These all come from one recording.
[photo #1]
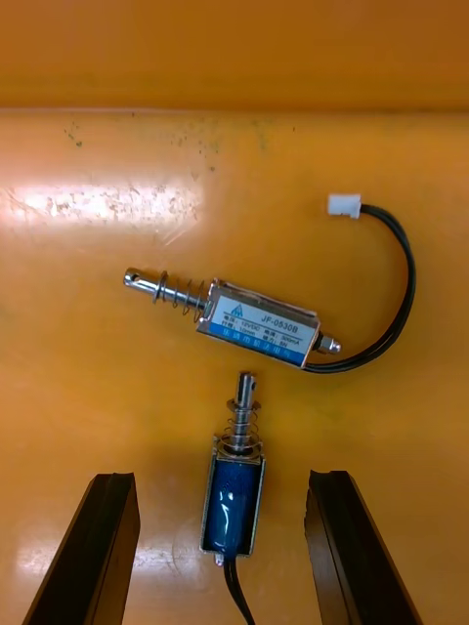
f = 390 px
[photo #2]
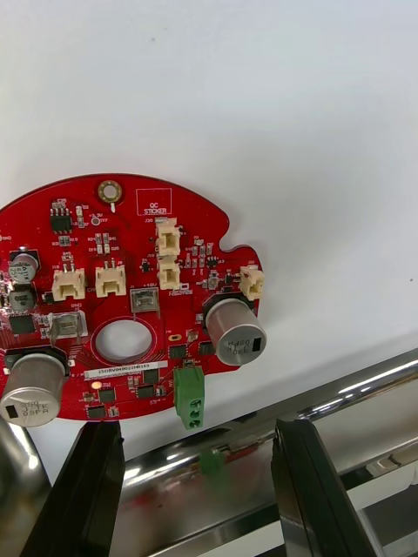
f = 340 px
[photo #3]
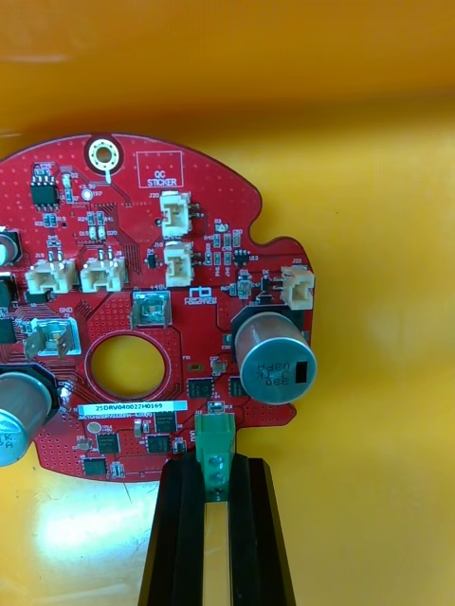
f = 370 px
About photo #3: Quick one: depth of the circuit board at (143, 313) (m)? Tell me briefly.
Somewhere near 0.088 m.
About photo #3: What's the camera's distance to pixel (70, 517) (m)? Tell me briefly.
0.111 m or so.
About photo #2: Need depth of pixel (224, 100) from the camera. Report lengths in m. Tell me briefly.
Around 0.103 m.
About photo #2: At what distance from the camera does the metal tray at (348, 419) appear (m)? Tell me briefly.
Roughly 0.135 m.
